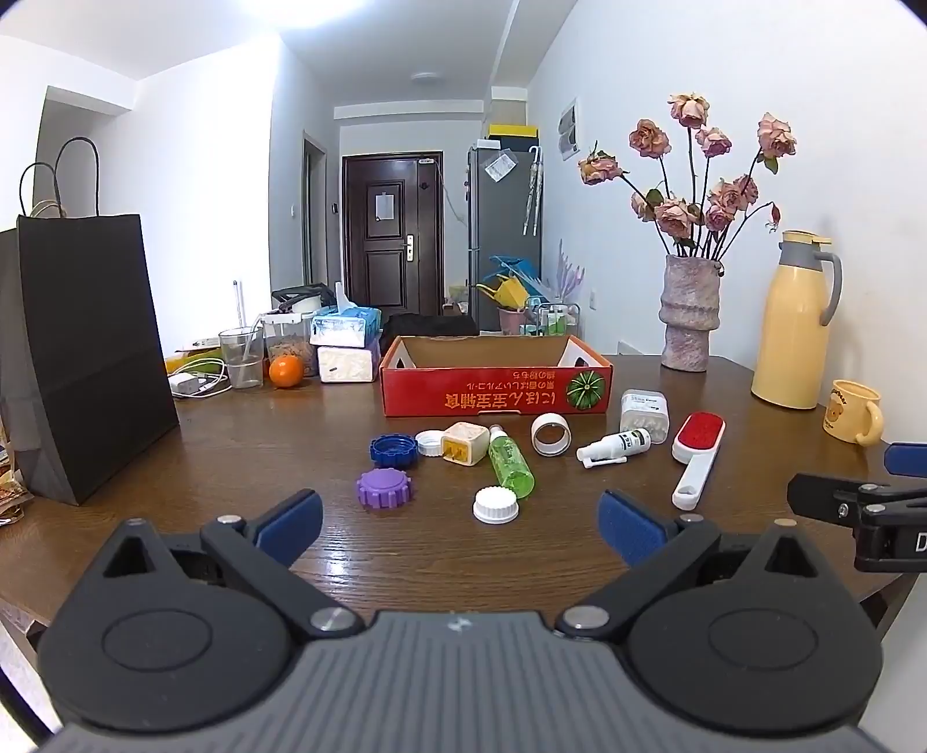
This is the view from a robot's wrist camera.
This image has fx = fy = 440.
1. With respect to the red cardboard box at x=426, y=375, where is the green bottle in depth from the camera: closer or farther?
Closer.
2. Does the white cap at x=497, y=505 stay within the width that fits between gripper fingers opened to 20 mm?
Nope.
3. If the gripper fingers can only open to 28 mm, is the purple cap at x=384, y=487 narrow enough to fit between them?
Nope.
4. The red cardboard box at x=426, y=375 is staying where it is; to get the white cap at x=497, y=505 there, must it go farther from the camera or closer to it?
Farther.
